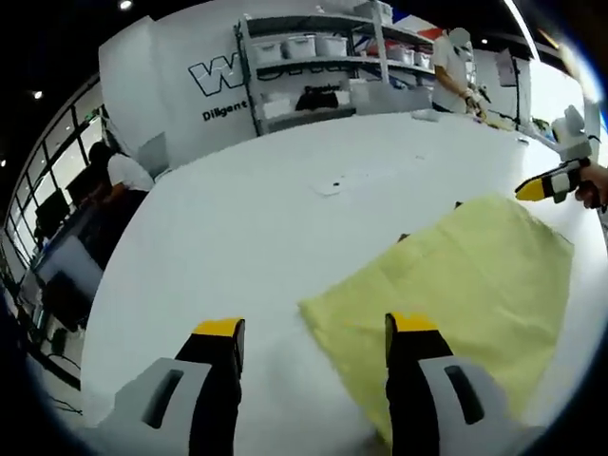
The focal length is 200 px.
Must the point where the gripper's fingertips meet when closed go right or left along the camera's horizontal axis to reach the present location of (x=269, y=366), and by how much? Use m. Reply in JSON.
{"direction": "left", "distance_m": 0.027}

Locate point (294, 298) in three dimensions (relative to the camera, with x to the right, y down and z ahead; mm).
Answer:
(-12, 63, 172)

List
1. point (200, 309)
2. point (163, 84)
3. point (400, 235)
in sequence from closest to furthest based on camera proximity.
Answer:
1. point (200, 309)
2. point (400, 235)
3. point (163, 84)

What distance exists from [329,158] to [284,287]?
32.8 centimetres

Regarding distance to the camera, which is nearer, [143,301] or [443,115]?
[143,301]

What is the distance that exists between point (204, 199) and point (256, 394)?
369 mm

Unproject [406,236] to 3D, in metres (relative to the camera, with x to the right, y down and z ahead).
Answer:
(0.107, 0.009, 0.205)

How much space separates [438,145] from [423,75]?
364.0 cm

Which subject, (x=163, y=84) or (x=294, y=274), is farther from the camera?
(x=163, y=84)

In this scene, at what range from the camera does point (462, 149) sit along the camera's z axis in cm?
40.6

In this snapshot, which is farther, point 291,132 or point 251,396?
point 291,132

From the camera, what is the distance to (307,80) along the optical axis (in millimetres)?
2092

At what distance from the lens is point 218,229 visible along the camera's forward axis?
10.93 inches

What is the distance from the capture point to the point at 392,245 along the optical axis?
200 millimetres

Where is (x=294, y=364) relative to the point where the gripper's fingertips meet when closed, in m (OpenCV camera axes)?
(-0.008, 0.050, 0.000)

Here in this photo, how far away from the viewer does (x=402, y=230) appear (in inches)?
8.46

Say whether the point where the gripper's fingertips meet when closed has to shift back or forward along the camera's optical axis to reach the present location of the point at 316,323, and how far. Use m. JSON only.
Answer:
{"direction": "forward", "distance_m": 0.022}

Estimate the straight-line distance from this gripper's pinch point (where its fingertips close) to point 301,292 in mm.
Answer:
52

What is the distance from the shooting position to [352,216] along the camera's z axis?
0.25 metres

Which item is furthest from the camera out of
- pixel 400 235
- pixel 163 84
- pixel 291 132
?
pixel 163 84

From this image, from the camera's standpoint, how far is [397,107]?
1037 mm

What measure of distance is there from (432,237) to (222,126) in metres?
2.43

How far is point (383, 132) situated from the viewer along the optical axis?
56.4 cm

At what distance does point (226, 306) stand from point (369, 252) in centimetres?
15.2

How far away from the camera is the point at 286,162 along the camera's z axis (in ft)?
1.46

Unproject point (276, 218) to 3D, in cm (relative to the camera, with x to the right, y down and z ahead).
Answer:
(-4.3, -1.4, 27.3)

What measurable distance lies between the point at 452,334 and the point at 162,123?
2601 millimetres
